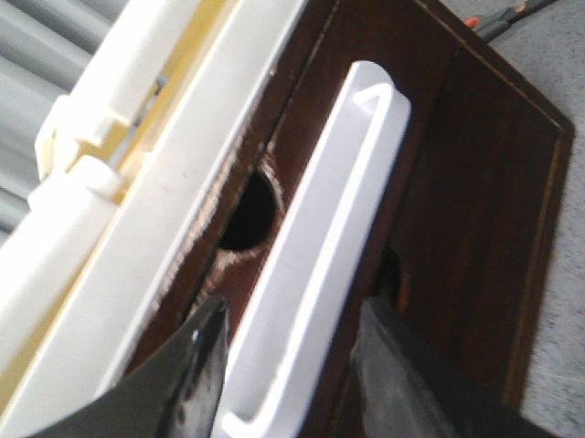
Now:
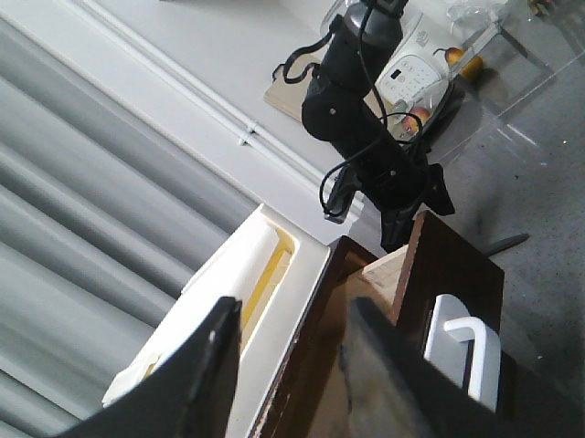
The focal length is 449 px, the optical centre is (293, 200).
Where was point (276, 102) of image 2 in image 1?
out of view
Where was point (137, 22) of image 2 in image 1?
out of view
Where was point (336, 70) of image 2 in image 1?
moved
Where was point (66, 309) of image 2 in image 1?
[23, 102]
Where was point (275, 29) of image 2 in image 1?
out of view
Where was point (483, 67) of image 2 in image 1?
out of view
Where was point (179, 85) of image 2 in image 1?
out of view
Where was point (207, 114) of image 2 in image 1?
out of view
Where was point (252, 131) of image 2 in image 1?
out of view
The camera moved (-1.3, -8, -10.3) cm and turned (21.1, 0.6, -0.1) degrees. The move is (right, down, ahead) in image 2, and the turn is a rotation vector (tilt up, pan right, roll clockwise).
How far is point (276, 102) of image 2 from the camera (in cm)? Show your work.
Match in image 1: out of view, so can't triangulate
Depth by eye ≈ 121.5 cm
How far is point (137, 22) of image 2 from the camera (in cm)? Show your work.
Match in image 1: out of view, so can't triangulate
Depth by eye ≈ 111.6 cm
